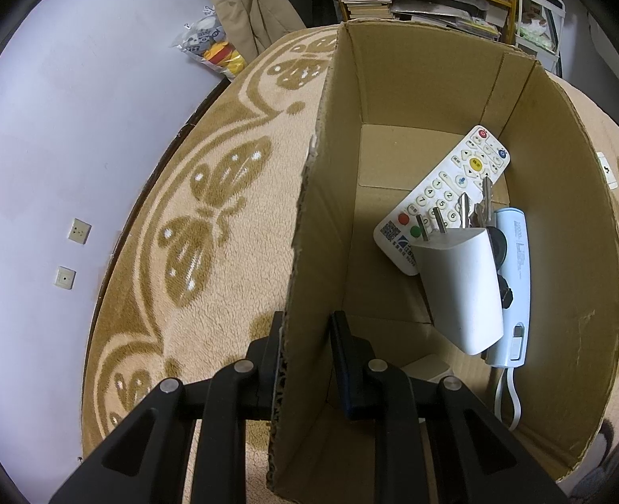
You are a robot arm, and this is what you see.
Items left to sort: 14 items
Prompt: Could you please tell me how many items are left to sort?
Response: 14 items

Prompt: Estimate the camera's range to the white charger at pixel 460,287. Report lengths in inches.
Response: roughly 3.8 in

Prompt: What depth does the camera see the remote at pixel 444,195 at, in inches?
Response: roughly 5.8 in

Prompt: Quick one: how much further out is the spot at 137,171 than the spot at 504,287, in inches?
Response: roughly 27.1 in

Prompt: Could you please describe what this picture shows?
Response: A black two-fingered gripper reaches over the edge of an open cardboard box holding a white remote, a white plug-in adapter, keys and a light blue device, on a beige and brown patterned cloth.

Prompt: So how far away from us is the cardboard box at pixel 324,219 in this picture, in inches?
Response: roughly 3.8 in

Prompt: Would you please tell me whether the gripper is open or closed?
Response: The gripper is open.

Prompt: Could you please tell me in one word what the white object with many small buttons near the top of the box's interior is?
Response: Remote

